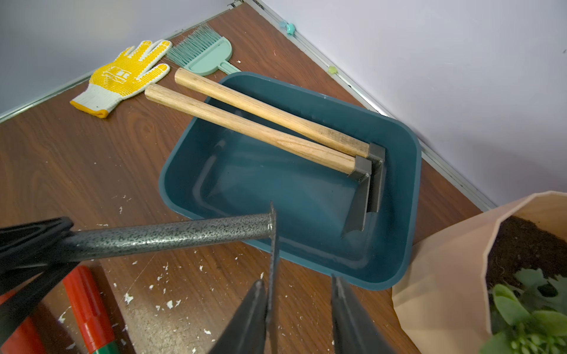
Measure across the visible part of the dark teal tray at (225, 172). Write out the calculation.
Real span ≈ 35.1 cm
Opposite edges: (184, 132), (415, 217)
Span in the image = √((415 - 184)² + (217 - 132)²) = 246 px
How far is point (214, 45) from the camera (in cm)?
48.3
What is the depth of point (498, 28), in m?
0.237
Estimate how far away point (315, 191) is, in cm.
35.4
